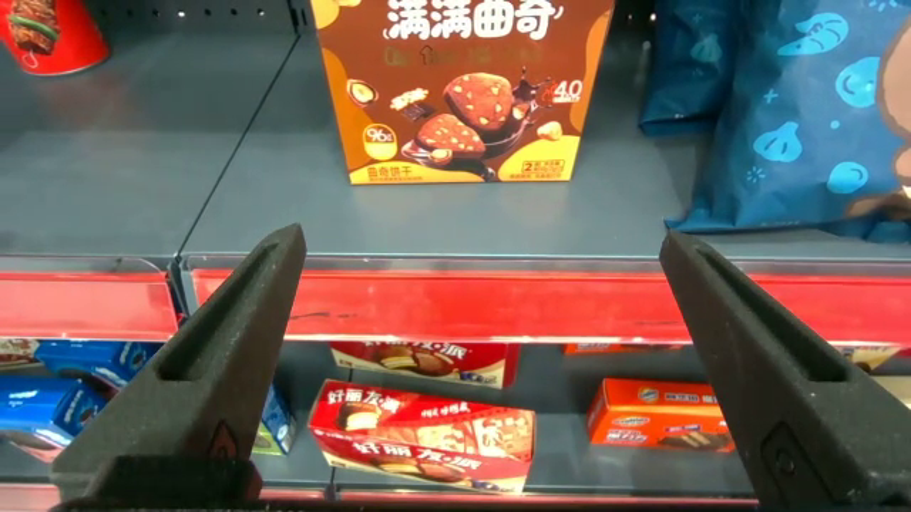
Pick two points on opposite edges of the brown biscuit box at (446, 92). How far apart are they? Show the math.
Actual span ≈ 12.8 cm
Edge pixels: (330, 92), (591, 92)
Span in pixels = 591 - 330 = 261 px
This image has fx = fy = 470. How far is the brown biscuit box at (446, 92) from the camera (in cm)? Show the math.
Depth = focal length * actual span / span in pixels = 470 * 12.8 / 261 = 23.0 cm
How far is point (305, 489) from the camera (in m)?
0.549
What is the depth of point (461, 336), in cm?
25.0
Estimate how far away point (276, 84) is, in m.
0.366
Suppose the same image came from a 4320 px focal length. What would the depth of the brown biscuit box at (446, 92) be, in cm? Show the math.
Depth = focal length * actual span / span in pixels = 4320 * 12.8 / 261 = 211.9 cm
